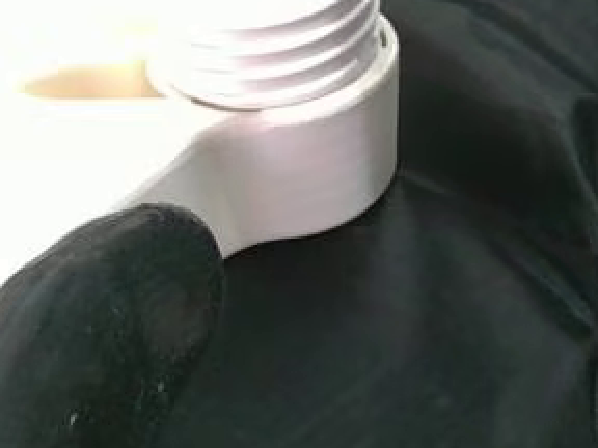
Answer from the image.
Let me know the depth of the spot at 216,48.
15.8 cm.
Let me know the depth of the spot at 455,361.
15.6 cm.
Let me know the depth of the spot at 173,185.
15.2 cm.
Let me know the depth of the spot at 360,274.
17.5 cm.
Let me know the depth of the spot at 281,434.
14.7 cm.
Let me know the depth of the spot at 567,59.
21.6 cm.
